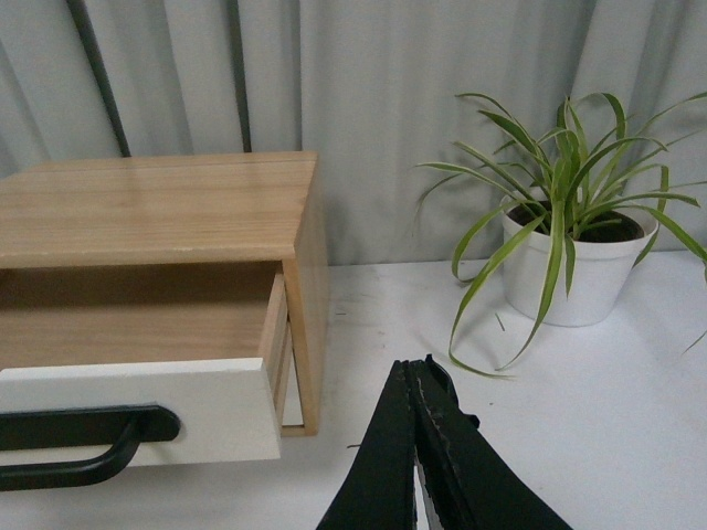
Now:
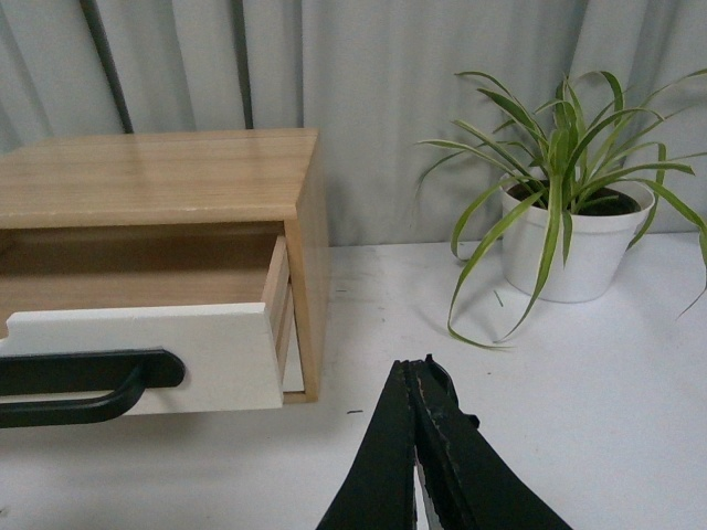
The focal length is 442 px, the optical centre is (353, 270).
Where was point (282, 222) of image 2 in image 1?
[280, 261]
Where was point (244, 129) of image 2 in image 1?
[242, 153]
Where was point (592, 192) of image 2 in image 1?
[594, 216]
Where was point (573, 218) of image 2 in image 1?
[576, 244]
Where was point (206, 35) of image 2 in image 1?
[203, 59]
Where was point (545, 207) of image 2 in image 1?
[547, 232]
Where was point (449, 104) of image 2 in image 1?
[449, 125]
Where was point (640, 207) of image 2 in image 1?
[642, 231]
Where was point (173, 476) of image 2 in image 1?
[170, 516]
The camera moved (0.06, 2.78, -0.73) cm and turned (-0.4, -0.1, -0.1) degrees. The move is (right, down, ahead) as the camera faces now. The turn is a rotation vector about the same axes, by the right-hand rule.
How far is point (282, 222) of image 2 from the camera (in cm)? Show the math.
Same point in image 1: (280, 261)
Lens distortion: small
Without the rotation = (280, 261) rotated by (0.4, 0.1, 0.1) degrees = (281, 258)
Shift in y = 258 − 222 = 36 px
Pixels from centre = 258 − 270 = -12 px
Depth = (focal length × move down − pixels from centre × move ahead) ÷ shift = (442 × 2.78 − (-12) × (-0.73)) ÷ 36 = (1228.76 − 8.76) ÷ 36 = 1220 ÷ 36 = 33.9 cm
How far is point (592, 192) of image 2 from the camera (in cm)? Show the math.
Same point in image 1: (594, 216)
Lens distortion: small
Without the rotation = (594, 216) rotated by (0.4, 0.1, 0.1) degrees = (595, 213)
Shift in y = 213 − 192 = 21 px
Pixels from centre = 213 − 270 = -57 px
Depth = (focal length × move down − pixels from centre × move ahead) ÷ shift = (442 × 2.78 − (-57) × (-0.73)) ÷ 21 = (1228.76 − 41.61) ÷ 21 = 1187.15 ÷ 21 = 56.5 cm
